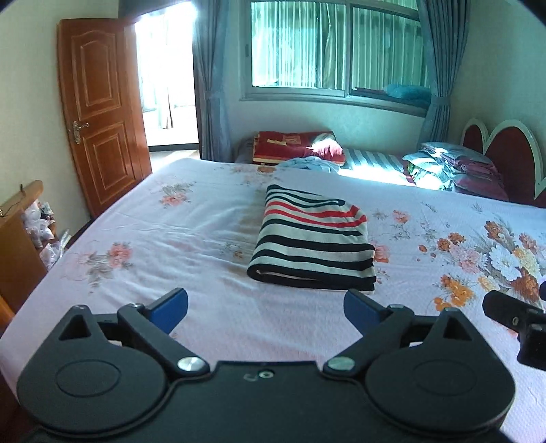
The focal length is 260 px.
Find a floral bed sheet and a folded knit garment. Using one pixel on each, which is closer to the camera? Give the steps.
Floral bed sheet: pixel (171, 239), depth: about 51.3 cm
Folded knit garment: pixel (312, 244), depth: about 44.6 cm
Compare the depths: 44.6 < 51.3
Closer to the camera: folded knit garment
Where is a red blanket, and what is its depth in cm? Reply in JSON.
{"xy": [293, 147], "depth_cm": 170.4}
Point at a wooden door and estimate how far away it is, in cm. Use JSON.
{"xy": [102, 112], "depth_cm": 172.9}
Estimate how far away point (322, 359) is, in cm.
31.5
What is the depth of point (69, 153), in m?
1.591
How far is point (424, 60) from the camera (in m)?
1.592
